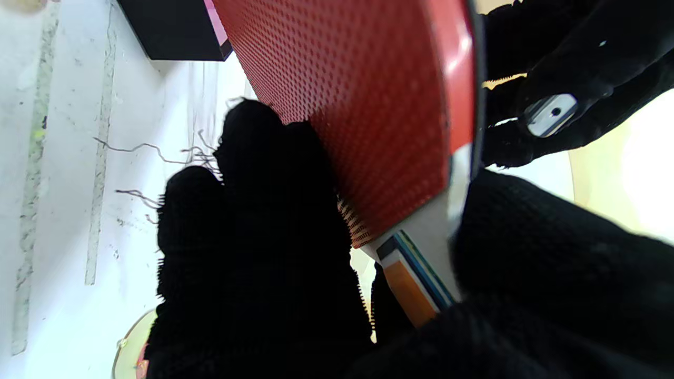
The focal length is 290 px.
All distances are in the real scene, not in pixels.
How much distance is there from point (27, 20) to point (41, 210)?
0.12 m

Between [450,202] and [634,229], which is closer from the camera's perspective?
[450,202]

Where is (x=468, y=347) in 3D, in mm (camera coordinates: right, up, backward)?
(23, -27, -50)

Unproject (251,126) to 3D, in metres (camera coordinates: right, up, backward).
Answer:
(-0.026, 0.020, -0.090)

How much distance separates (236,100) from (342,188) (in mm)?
415

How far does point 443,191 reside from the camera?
0.206 feet

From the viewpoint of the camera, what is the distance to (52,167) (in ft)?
0.64

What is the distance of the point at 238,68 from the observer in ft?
1.50

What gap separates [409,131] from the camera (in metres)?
0.06

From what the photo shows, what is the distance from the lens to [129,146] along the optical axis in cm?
25.7

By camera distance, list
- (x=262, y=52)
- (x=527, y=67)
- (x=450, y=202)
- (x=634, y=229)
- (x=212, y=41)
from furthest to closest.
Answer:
(x=634, y=229), (x=212, y=41), (x=527, y=67), (x=262, y=52), (x=450, y=202)

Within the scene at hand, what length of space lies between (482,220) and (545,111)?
89 mm

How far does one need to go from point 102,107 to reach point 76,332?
17.7cm

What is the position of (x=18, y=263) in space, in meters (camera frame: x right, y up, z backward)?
(-0.199, -0.047, -0.177)

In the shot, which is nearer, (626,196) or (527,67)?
(527,67)

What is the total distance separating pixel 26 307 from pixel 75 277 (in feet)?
0.11

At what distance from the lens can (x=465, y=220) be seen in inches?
2.59

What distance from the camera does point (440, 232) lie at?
69 millimetres

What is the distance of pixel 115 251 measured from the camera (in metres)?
0.25

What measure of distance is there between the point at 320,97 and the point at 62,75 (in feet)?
0.72

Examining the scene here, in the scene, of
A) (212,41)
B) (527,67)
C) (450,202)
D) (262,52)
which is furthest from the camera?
(212,41)

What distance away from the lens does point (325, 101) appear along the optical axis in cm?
8.6

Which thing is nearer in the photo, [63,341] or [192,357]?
[192,357]
